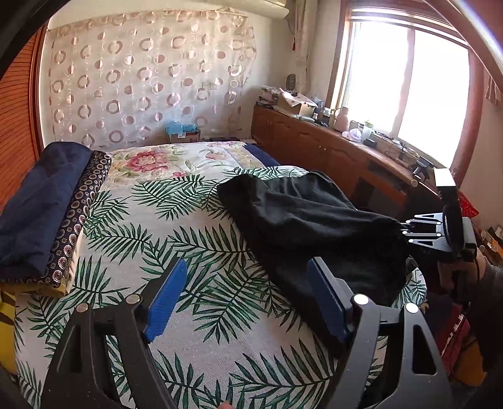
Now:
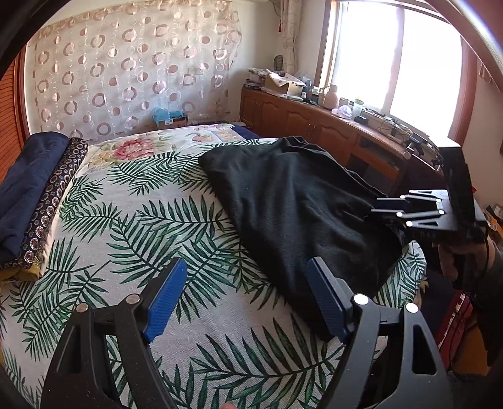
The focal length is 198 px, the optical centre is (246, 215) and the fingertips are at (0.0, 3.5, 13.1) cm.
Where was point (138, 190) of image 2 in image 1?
[166, 214]
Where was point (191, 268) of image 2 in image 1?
[227, 295]
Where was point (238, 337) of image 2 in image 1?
[271, 355]
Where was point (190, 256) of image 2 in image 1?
[226, 284]
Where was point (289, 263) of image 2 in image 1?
[308, 288]
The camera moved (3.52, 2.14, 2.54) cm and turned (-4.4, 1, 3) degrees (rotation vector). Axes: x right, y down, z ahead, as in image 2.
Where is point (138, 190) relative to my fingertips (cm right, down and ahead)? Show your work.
In image 1: (166, 214)
Lens distortion: too large to triangulate
Depth ≈ 27.5 cm
Right of the camera ≈ -17.0 cm
Down from the camera ≈ -3.9 cm
From the fingertips = (right, down, depth) − fingertips = (-17.0, -3.9, 27.5) − (0.0, 3.5, 13.1) = (-17.0, -7.4, 14.4) cm
Is that point where the fingertips would close? no
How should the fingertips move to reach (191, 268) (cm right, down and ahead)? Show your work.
In image 1: (227, 295)
Lens distortion: small
With the camera's turn undone = (227, 295) rotated by (4.4, -1, -3) degrees = (228, 279)
Shift in x = 228 − 191 = 37 px
Pixels from centre = 228 − 246 = -18 px
Depth = (focal length × move right − pixels from centre × move ahead) ÷ shift = (198 × 3.52 − (-18) × 2.54) ÷ 37 = (696.96 − (-45.72)) ÷ 37 = 742.68 ÷ 37 = 20.1 cm
Right of the camera ≈ -5.9 cm
Down from the camera ≈ 5.7 cm
From the fingertips = (right, down, depth) − fingertips = (-5.9, 5.7, 20.1) − (0.0, 3.5, 13.1) = (-5.9, 2.2, 7.0) cm
Is that point where the fingertips would close? no
